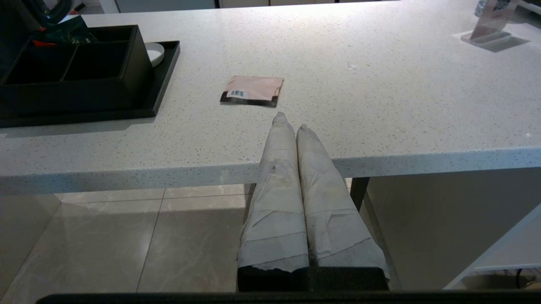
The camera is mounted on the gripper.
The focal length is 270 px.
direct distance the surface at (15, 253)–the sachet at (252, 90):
132.3 cm
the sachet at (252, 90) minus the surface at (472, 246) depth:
-16.5 cm
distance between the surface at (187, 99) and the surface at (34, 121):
21.9 cm
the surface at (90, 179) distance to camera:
33.6 cm
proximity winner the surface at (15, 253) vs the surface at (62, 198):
the surface at (15, 253)
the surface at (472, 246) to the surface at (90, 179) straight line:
75.4 cm
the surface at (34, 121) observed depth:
39.1 cm
